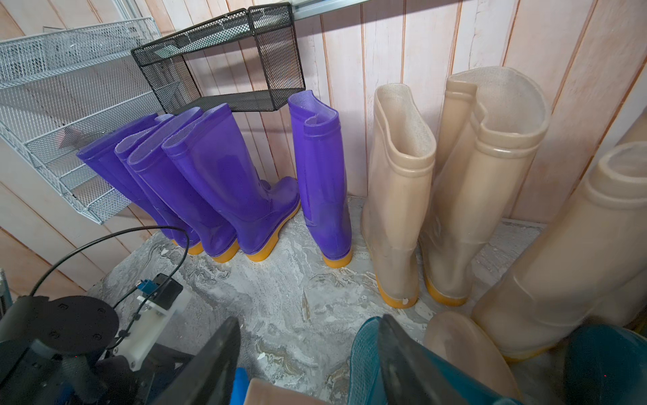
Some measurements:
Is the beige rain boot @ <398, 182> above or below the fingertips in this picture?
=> Above
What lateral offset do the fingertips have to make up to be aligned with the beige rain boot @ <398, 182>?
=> 0.075 metres to the right
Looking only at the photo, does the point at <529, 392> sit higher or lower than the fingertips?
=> Lower
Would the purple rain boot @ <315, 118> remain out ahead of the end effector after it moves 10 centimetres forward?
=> Yep
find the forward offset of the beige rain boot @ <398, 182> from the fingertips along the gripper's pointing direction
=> 0.121 metres
